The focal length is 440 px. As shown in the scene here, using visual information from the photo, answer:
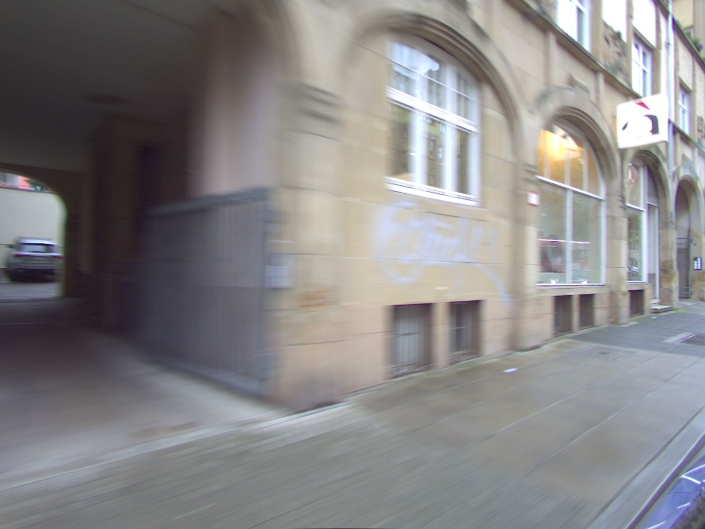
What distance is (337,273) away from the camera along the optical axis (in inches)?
179

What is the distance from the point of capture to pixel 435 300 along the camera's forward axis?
5.84 m

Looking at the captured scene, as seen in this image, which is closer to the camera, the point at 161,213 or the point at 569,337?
the point at 161,213

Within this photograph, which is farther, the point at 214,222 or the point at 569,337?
the point at 569,337

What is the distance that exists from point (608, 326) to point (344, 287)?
24.0 feet

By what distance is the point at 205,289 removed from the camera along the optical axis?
16.5 feet

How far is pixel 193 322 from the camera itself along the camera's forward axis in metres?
5.16

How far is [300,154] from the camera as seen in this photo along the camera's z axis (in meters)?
4.23

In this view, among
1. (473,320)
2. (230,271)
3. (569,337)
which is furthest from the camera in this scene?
(569,337)

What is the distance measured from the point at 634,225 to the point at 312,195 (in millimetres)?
11310

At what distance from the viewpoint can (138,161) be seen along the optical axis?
416 inches

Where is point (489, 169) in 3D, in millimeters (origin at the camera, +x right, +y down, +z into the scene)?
(2098, -1409, 6736)

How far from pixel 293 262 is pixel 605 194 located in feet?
29.2

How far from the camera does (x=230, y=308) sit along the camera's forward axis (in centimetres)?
473

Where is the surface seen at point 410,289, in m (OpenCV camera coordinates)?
(0.73, 0.30, 5.51)

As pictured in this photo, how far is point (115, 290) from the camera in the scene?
8468 mm

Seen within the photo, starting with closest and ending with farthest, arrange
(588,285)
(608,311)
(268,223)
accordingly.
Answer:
(268,223)
(588,285)
(608,311)

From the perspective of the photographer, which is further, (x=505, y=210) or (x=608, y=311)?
(x=608, y=311)

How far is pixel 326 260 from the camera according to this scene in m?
4.39

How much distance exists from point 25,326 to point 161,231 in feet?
15.3

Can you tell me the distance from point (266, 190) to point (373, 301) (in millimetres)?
1754

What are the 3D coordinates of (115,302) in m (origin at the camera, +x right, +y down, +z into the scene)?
(-4.64, 0.72, 8.46)

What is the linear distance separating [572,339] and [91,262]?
10.1 meters
